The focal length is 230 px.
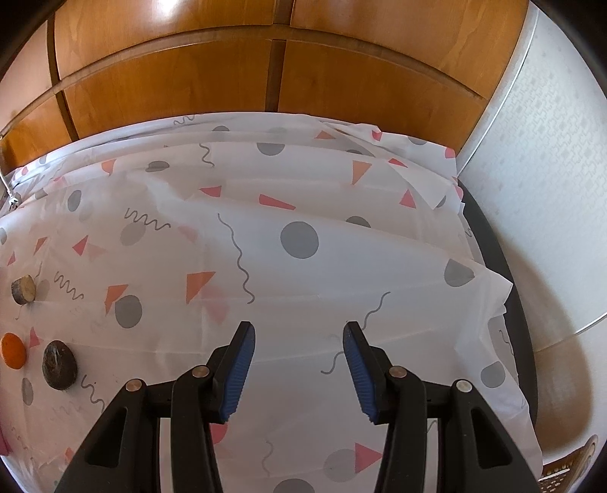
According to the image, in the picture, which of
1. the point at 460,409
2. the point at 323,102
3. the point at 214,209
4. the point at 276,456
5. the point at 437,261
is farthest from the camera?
the point at 323,102

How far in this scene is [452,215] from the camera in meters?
0.27

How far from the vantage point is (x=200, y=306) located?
17.2cm

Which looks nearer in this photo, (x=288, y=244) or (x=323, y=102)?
(x=288, y=244)

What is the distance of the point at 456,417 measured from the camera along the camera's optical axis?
49 mm

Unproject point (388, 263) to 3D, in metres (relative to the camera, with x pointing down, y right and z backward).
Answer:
(-0.001, 0.071, -0.175)

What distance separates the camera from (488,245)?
272mm

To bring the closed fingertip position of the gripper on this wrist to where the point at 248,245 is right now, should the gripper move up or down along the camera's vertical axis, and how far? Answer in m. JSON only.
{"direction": "up", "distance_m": 0.053}

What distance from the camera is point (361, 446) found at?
0.13 m

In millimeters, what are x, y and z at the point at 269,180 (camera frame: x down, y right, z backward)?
(-89, -30, -237)

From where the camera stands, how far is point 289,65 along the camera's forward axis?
0.769 feet

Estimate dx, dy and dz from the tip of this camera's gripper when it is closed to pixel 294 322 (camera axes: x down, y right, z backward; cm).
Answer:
(0.8, -0.4, -4.7)

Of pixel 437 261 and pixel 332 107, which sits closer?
pixel 437 261

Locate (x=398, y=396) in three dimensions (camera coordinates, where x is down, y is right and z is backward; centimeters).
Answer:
(4.3, 3.3, -6.2)

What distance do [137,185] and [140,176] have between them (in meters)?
0.01

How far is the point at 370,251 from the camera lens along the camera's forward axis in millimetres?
175

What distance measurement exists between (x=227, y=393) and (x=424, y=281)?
165 millimetres

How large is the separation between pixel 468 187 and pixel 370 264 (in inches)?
15.12

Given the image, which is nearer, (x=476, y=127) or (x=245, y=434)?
(x=245, y=434)

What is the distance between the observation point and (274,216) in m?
0.18

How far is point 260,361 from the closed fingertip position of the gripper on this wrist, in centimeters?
5.3

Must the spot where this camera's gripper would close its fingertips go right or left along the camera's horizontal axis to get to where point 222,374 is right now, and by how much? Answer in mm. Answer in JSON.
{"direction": "left", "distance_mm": 28}

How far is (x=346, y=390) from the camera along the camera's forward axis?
155 mm

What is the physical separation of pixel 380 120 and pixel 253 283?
333 mm

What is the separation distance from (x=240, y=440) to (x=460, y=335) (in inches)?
8.00

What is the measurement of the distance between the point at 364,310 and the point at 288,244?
8.2 centimetres

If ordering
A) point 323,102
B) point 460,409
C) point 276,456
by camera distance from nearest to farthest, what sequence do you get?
point 460,409 < point 276,456 < point 323,102
